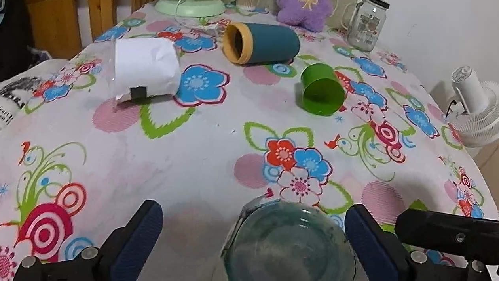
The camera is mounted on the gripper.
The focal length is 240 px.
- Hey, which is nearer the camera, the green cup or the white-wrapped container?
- the white-wrapped container
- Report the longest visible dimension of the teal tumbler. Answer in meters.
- 0.122 m
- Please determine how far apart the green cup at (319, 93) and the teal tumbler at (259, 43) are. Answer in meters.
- 0.108 m
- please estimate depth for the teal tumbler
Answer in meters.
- 0.319 m
